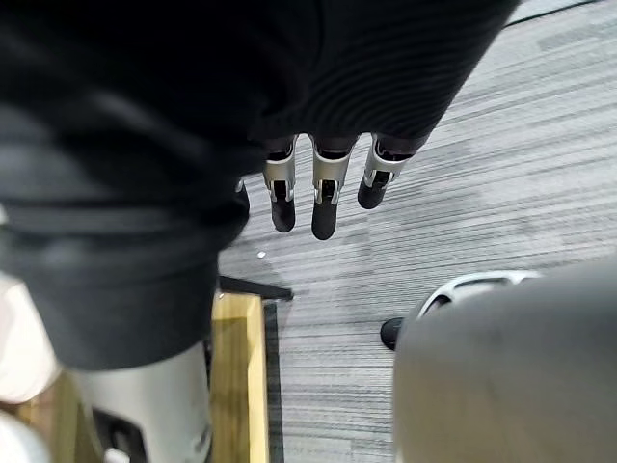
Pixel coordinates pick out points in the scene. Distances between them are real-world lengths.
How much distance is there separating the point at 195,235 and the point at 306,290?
0.585 m

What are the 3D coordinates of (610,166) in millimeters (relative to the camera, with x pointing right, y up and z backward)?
(510, 123, -467)

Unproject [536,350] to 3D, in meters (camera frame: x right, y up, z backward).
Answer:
(0.091, -0.042, -0.112)

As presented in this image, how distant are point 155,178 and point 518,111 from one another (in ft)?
2.279

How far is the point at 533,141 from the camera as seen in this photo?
0.519 meters

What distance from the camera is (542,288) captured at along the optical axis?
13.0 cm

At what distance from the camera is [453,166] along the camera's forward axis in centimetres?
56.1

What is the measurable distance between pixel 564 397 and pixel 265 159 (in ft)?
0.416

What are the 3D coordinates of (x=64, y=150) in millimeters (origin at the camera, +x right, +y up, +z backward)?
(-25, 10, -31)

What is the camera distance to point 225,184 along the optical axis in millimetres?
48

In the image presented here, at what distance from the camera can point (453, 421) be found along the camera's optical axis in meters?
0.127

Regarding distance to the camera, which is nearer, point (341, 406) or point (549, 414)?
point (549, 414)

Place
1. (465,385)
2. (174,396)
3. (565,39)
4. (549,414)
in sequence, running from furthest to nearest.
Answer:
(565,39)
(465,385)
(549,414)
(174,396)

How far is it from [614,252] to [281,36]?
2.102 feet

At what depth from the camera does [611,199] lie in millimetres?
459

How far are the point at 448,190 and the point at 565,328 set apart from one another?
19.69 inches

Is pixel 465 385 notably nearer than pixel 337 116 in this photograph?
No

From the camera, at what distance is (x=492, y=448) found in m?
0.110

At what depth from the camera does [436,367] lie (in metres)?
0.143

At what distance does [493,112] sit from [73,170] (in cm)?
69.6

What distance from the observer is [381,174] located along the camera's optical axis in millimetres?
132

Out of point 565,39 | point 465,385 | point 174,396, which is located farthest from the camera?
point 565,39

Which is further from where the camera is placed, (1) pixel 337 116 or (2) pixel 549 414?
(2) pixel 549 414
